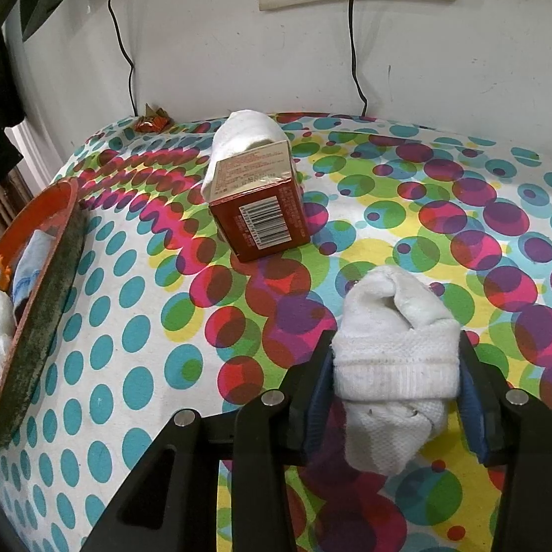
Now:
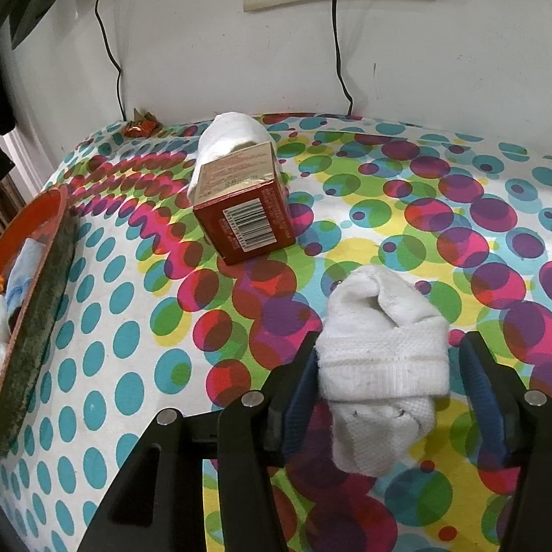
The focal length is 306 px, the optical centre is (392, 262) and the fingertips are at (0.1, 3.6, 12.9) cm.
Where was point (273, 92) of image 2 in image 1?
[287, 92]
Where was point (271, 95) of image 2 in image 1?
[285, 94]
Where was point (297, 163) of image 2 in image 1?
[312, 163]
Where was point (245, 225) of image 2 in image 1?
[261, 223]
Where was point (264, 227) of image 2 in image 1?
[280, 225]
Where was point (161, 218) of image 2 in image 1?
[173, 213]
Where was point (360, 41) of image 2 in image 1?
[375, 43]
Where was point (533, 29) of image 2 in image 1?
[547, 35]
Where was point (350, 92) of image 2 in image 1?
[365, 93]
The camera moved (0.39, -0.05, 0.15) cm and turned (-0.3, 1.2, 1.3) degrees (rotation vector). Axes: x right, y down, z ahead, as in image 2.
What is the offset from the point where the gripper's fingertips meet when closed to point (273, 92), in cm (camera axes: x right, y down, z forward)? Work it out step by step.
In image 1: (287, 92)
Lens distortion: too large to triangulate
Depth by eye ≈ 24.6 cm
Right of the camera ≈ -11.4 cm
Down from the camera ≈ -16.3 cm
Offset = (right, down, depth) - fingertips = (-11.4, -16.3, 24.6) - (0.1, 3.6, 12.9) = (-11.5, -19.9, 11.7) cm
Between the fingers? no
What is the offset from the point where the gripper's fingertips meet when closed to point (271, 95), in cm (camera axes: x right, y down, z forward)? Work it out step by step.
In image 1: (285, 94)
Lens distortion: too large to triangulate
Depth by eye ≈ 24.8 cm
Right of the camera ≈ -11.7 cm
Down from the camera ≈ -16.2 cm
Offset = (right, down, depth) - fingertips = (-11.7, -16.2, 24.8) - (0.1, 3.6, 12.9) = (-11.8, -19.8, 11.9) cm
Between the fingers? no
